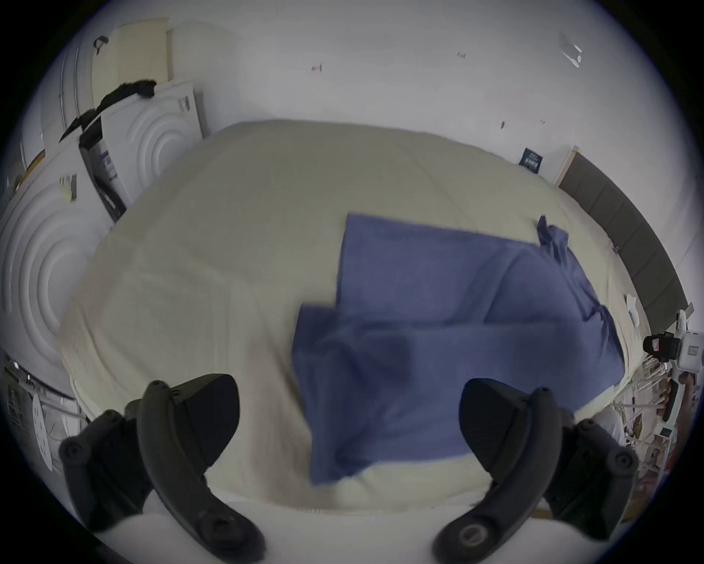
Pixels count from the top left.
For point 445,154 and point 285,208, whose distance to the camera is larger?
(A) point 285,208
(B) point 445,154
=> B
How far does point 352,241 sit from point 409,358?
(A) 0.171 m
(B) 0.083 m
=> A
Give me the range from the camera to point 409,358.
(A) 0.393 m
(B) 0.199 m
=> B
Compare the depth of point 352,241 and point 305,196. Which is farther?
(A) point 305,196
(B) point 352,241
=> A
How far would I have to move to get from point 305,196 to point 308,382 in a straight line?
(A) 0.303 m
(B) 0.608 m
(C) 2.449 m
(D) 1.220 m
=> A
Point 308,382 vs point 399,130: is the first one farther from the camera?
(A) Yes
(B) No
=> B
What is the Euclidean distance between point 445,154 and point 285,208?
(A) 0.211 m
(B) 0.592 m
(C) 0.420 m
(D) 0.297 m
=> B
